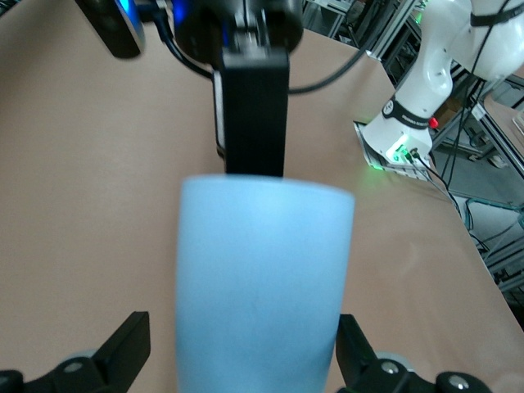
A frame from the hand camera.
To line the gripper up with the light blue cup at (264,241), it should move 1.1cm to the right and 5.1cm up.
The distance from the camera to the light blue cup comes out to 11.6cm.
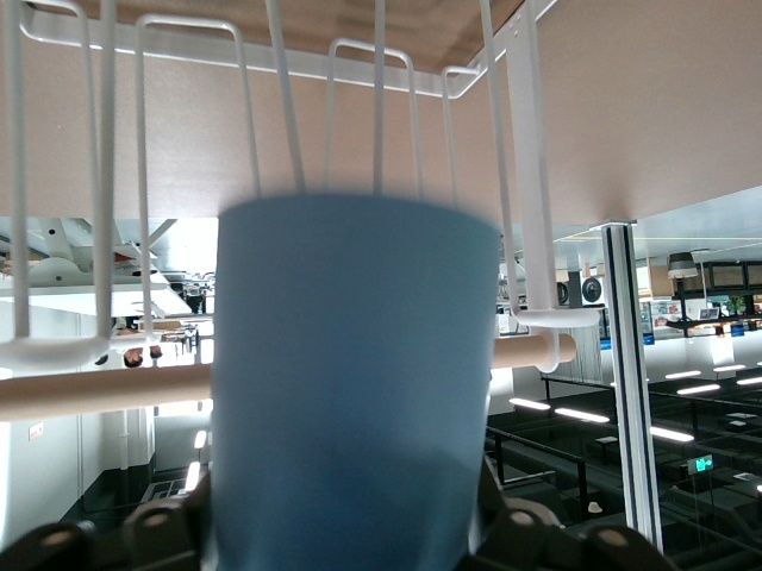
To line the gripper up with the drying rack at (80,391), it should move 8.6cm to the left and 3.2cm up.
The distance from the camera to the drying rack comes out to 14.4cm.
